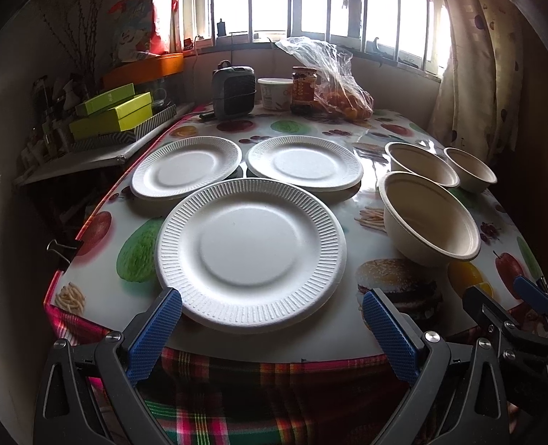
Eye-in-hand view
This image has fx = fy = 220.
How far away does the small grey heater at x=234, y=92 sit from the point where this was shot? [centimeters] Around 45.5 centimetres.
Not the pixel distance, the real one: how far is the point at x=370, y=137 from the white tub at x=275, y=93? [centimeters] About 28.2 centimetres.
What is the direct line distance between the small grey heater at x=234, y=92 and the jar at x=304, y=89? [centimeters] Roughly 18.0 centimetres in a straight line.
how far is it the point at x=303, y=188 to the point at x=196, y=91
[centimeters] I get 74.1 centimetres.
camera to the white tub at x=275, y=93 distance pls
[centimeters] Its depth is about 53.4 centimetres.
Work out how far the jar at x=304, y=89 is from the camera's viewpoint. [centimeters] Approximately 49.3 centimetres.
